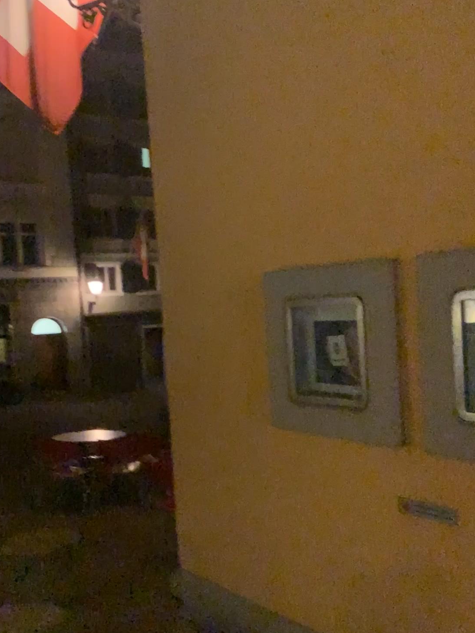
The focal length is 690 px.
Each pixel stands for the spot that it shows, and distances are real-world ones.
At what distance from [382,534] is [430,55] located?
1.78 m

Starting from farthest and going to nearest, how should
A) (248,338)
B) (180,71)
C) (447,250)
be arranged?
(180,71)
(248,338)
(447,250)

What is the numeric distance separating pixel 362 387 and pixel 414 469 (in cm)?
35

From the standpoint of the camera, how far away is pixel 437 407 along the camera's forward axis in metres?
2.43

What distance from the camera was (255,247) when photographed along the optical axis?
3224 mm

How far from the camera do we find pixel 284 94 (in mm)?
3020

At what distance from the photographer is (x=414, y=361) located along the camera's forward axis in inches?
98.2

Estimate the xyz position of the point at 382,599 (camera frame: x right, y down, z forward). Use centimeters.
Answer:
(57, 112, 274)

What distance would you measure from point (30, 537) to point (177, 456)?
4.49 ft

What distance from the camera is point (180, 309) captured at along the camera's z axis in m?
3.71

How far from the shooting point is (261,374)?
3.24 m

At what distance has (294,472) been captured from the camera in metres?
3.11

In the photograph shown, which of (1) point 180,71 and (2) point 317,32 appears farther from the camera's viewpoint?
(1) point 180,71

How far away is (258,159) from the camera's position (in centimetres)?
318

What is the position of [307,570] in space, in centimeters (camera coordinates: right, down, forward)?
(31, 112, 307)

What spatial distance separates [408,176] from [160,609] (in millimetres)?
2861

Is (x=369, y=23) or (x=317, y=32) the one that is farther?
(x=317, y=32)

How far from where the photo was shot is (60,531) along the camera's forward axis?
15.0 feet

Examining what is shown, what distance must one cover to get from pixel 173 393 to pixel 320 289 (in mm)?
1302

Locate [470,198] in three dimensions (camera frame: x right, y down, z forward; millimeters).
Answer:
(777, -393, 2339)

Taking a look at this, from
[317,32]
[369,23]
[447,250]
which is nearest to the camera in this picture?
[447,250]

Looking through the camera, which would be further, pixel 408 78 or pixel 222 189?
pixel 222 189

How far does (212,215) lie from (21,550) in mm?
2521
